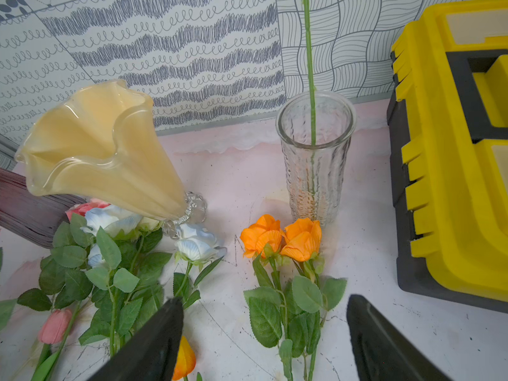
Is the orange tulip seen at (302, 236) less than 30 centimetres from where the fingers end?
yes

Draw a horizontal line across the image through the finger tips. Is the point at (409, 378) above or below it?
below

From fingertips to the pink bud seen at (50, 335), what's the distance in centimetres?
41.9 centimetres

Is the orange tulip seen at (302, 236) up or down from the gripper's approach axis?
down

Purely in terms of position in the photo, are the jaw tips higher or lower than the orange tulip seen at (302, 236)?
lower

